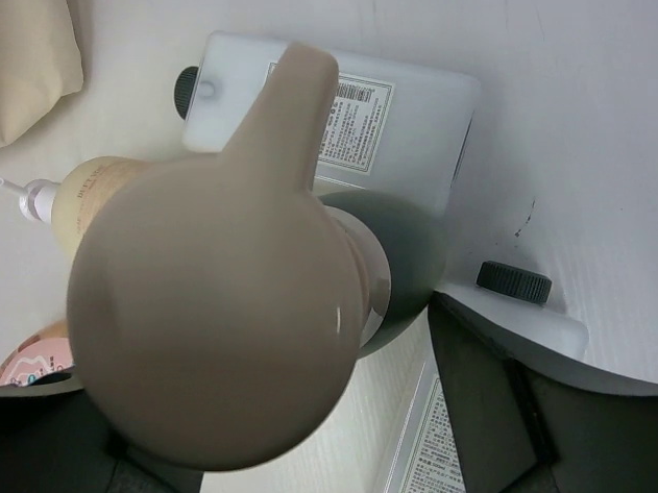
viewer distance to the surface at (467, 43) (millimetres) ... 242
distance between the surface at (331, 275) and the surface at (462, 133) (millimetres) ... 175
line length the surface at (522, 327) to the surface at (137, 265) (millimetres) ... 183
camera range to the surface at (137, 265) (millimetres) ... 61
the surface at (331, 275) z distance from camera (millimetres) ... 62
